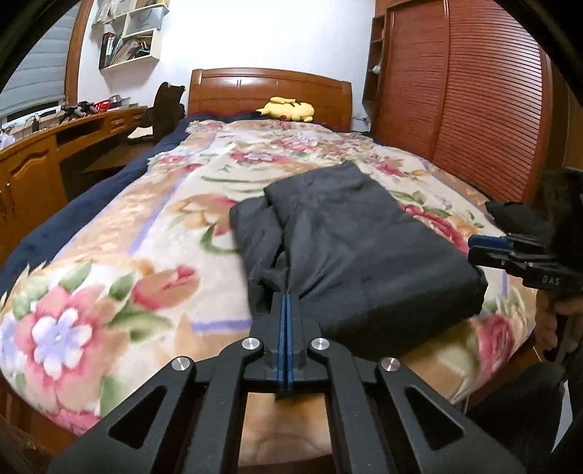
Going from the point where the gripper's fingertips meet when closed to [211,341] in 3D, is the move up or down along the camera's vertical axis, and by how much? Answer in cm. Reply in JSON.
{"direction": "down", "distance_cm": 5.0}

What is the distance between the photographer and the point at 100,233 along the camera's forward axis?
0.300 meters

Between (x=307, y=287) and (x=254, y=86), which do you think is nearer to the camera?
(x=307, y=287)

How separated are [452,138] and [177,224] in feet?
4.520

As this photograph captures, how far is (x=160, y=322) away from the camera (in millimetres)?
185

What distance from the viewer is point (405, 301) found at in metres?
0.155

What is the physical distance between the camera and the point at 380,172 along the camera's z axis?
770 millimetres

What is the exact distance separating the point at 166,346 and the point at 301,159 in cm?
76.5

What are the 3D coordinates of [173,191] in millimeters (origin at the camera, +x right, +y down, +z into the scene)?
(-252, -121, 456)

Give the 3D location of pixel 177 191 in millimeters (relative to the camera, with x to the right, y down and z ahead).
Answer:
(-242, -121, 458)

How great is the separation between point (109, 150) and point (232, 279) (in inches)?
63.55

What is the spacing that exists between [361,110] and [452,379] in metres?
2.296

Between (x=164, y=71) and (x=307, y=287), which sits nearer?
(x=307, y=287)

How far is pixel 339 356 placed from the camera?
7.0 cm

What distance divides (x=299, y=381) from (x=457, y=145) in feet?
4.545

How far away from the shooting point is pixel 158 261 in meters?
0.264

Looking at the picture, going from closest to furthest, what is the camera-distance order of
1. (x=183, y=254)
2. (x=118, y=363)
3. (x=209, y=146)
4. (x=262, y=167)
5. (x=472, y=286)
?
(x=118, y=363) → (x=472, y=286) → (x=183, y=254) → (x=262, y=167) → (x=209, y=146)

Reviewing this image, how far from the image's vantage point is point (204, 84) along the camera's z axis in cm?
145.1

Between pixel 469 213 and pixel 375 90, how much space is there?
164.8cm

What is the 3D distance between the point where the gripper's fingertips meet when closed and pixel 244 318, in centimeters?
9.3

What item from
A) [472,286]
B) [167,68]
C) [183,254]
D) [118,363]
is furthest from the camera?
[167,68]

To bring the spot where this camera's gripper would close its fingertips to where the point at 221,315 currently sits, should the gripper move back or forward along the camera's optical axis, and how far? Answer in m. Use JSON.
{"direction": "forward", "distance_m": 0.076}

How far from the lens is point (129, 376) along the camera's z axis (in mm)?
131

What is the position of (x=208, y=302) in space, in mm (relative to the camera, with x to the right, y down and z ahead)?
(-79, 59, 219)

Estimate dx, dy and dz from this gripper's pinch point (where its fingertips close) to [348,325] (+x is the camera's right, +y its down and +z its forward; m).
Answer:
(0.045, 0.022, 0.019)

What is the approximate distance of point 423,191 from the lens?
0.651 m

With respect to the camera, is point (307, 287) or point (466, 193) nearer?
point (307, 287)
